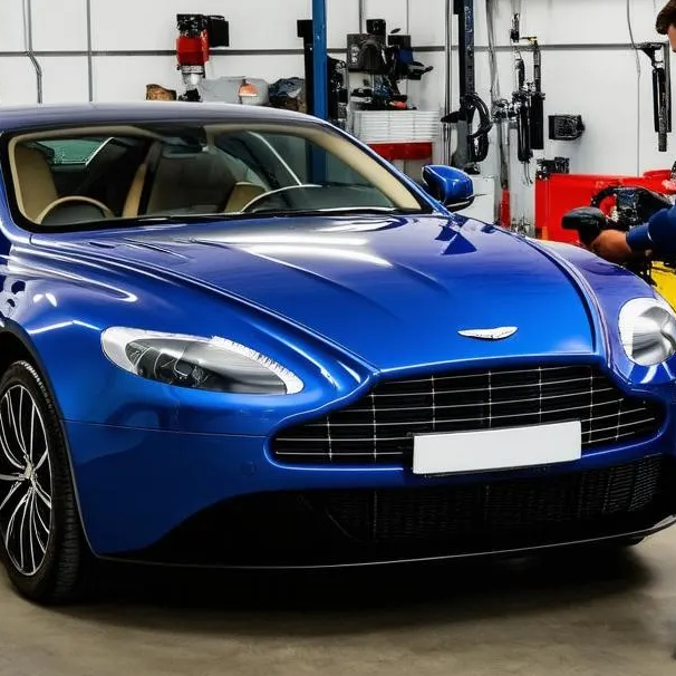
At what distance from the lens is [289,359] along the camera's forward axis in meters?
4.27

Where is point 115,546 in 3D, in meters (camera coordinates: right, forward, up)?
(-0.56, 4.42, -0.53)

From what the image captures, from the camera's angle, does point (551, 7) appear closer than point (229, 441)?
No

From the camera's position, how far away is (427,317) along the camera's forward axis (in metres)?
4.43

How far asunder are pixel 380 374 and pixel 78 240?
1.29 m

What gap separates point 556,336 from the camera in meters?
4.47

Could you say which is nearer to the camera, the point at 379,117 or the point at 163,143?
the point at 163,143

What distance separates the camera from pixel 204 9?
14517 millimetres

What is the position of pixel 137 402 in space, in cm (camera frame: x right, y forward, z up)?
(-49, 431, -16)

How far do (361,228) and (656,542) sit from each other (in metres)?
1.32

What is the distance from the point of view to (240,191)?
18.2 feet

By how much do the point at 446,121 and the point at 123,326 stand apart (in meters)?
7.99

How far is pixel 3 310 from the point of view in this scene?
4.82m

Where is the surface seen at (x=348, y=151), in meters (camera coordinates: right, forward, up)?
(0.04, 5.91, 0.63)

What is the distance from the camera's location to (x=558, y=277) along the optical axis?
4.75 meters

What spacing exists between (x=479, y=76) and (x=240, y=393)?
10.8 metres

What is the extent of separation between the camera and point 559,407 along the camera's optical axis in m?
4.43

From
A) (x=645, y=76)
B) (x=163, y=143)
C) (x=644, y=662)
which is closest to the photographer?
(x=644, y=662)

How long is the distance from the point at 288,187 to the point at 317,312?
1254 mm

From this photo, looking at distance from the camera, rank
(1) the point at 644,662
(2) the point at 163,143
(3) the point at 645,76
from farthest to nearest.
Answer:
(3) the point at 645,76, (2) the point at 163,143, (1) the point at 644,662

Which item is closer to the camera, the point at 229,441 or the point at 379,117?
the point at 229,441

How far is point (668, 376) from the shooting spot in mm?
4630

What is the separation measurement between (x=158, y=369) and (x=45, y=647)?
76 cm
